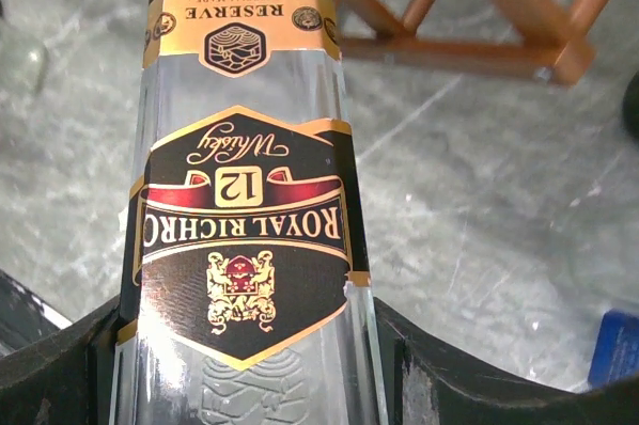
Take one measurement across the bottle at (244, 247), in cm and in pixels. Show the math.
Real size ≈ 6.1 cm
Edges: (126, 247), (365, 247)
Apparent size = 365 - 126 = 239 px
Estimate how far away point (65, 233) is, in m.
0.445
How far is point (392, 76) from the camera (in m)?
0.369
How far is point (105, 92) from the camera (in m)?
0.432
